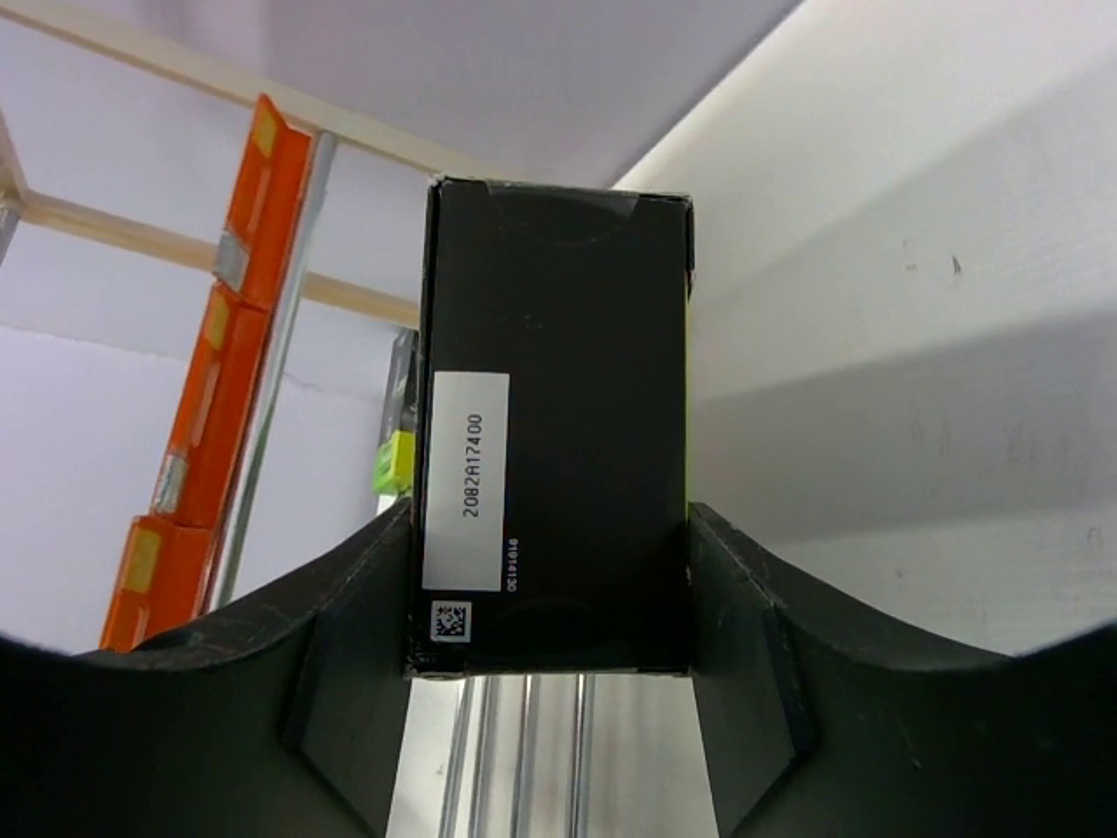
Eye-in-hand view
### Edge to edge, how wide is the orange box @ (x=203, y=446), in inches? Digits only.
1.1

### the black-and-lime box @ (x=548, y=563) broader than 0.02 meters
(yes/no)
yes

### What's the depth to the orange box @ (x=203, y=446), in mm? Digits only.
277

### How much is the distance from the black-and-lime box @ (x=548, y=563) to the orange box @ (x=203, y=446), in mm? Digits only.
210

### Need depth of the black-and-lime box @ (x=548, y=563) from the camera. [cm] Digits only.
12.2

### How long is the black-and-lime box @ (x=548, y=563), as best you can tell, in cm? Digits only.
8.9

